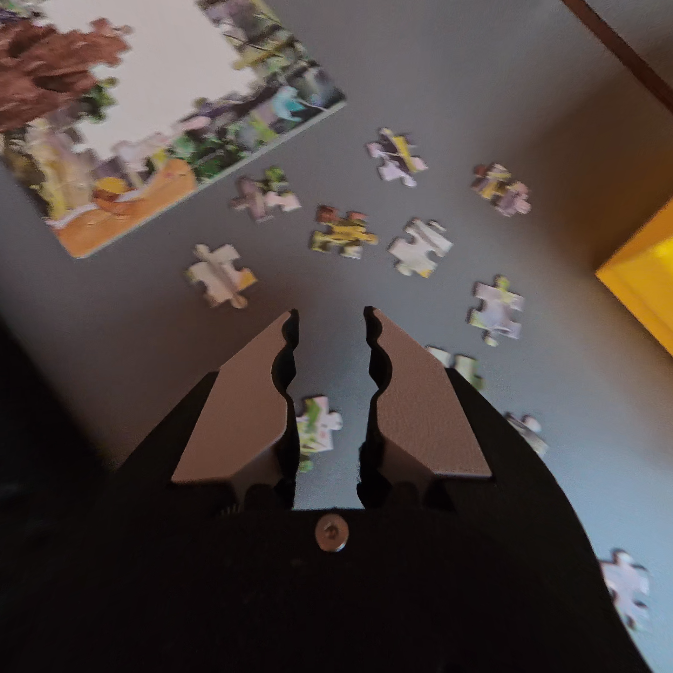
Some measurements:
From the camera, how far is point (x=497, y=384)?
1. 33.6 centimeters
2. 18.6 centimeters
2.
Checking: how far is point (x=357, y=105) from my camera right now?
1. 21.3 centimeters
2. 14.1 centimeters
1.
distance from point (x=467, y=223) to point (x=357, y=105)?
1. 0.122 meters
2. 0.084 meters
1.
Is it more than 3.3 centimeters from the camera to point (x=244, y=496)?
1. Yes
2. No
1.
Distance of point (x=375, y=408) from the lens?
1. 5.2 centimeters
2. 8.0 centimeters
2.
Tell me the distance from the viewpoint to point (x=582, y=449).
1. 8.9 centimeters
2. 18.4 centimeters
2.
